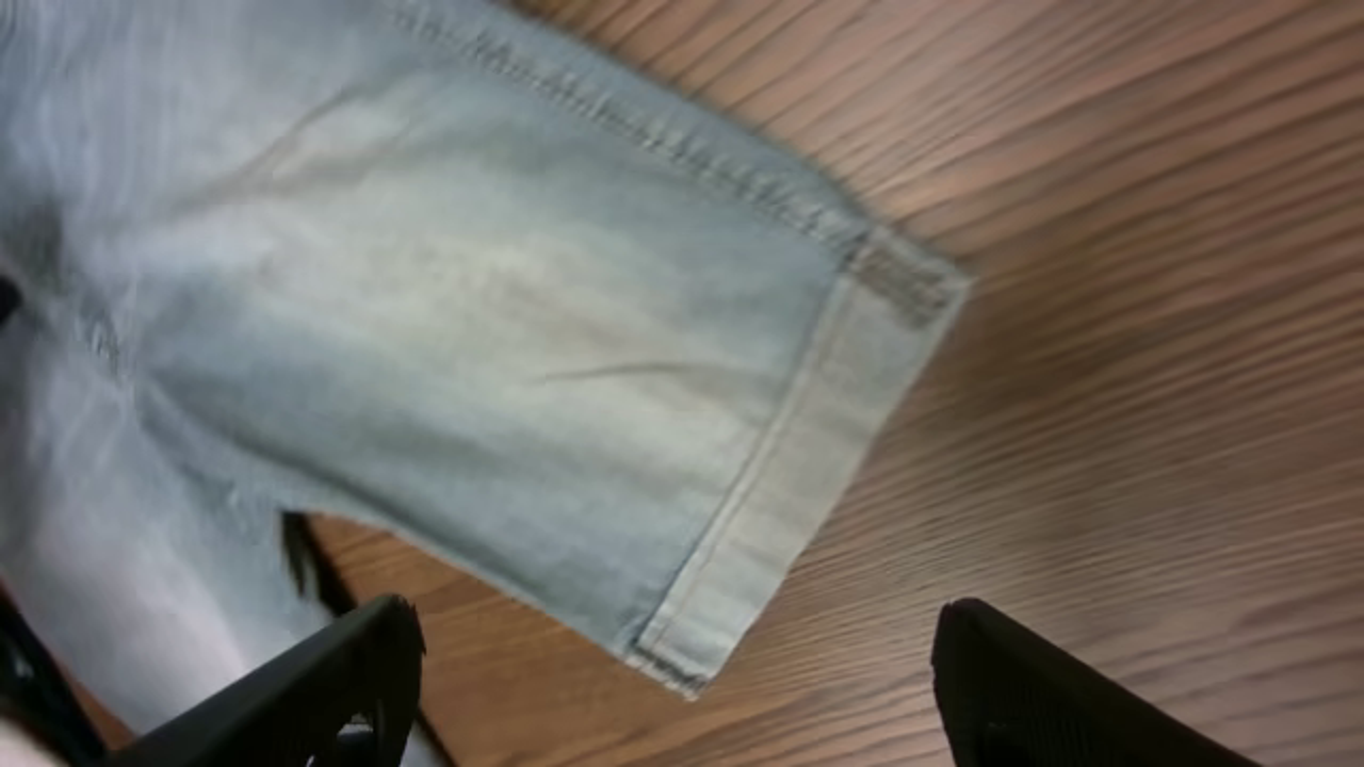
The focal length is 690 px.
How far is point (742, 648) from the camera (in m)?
0.28
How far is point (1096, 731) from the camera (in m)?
0.06
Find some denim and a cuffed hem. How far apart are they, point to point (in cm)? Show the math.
Denim: pixel (452, 301), depth ≈ 28.5 cm
Cuffed hem: pixel (898, 295), depth ≈ 22.3 cm
Gap in the image plane ≈ 16.4 cm
Depth gap = 28.5 - 22.3 = 6.2 cm
Distance = sqrt(gap in the image plane^2 + depth gap^2) = sqrt(16.4^2 + 6.2^2) = 17.5 cm
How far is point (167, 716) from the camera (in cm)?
43.9
